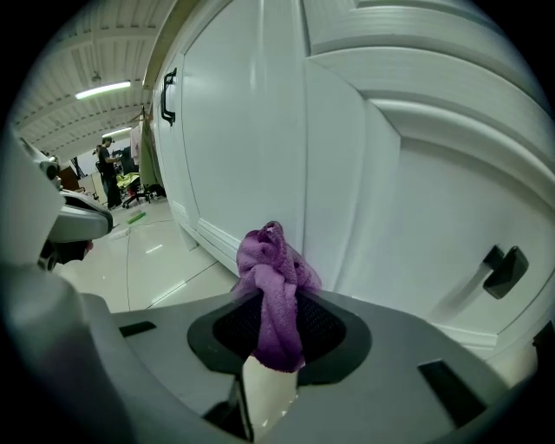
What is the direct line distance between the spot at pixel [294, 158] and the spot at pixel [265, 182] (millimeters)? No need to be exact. Somewhere around 34mm.
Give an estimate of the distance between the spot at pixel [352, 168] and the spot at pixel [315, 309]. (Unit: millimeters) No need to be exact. Roughly 88mm.
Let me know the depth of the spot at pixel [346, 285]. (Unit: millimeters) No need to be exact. Somewhere near 96mm.
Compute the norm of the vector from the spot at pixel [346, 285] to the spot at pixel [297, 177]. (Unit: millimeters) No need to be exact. Roughly 94mm.
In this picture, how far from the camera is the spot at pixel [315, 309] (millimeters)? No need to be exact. Approximately 76mm.
